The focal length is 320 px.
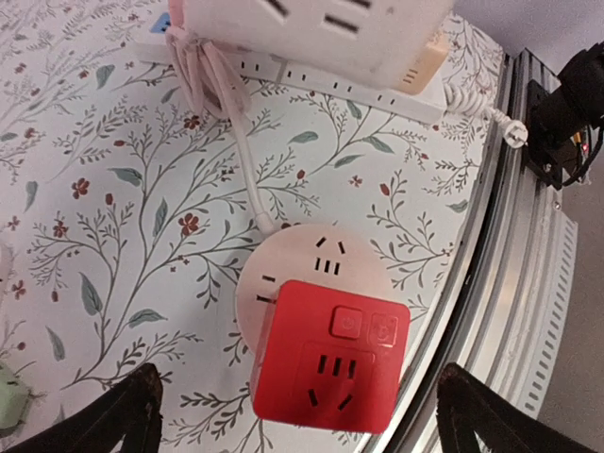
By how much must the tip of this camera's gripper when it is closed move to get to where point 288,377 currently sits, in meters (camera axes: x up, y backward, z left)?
(-0.008, -0.022, 0.004)

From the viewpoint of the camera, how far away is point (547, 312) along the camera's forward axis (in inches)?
9.75

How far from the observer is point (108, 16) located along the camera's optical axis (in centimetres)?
27.6

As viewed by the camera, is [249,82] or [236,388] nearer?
[236,388]

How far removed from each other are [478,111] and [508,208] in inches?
4.59

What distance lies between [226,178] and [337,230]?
0.092m

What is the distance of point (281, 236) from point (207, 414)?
12.7 centimetres

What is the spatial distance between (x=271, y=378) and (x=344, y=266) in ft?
0.322

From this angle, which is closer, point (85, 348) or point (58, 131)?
point (85, 348)

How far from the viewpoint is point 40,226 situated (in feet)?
0.632

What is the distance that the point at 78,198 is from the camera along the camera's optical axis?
206mm

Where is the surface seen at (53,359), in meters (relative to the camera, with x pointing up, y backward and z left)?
(-0.095, -0.165, 0.171)

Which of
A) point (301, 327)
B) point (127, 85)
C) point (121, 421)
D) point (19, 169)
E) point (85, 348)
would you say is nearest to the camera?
point (121, 421)

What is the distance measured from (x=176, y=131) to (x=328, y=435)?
0.834 ft

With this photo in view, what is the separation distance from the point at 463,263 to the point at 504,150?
0.165 m

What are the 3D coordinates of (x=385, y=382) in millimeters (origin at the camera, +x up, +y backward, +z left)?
(-67, -120, -36)

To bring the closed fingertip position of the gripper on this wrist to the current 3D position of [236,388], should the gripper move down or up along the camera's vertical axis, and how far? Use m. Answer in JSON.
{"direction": "down", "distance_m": 0.055}

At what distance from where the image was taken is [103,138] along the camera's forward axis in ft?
0.742

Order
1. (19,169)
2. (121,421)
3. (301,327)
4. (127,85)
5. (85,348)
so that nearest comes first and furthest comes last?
(121,421), (301,327), (85,348), (19,169), (127,85)

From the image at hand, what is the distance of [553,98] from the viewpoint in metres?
0.301

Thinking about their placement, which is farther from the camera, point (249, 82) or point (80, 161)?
point (249, 82)

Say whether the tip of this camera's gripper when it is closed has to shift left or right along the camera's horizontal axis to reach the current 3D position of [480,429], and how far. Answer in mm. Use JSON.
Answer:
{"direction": "right", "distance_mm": 49}

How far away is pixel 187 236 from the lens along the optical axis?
0.704 feet

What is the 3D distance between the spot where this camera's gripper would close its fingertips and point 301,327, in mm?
32

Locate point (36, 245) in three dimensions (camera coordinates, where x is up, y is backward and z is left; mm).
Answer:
(-18, -187, 199)

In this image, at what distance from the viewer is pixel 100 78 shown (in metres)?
0.245

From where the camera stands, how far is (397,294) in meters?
0.228
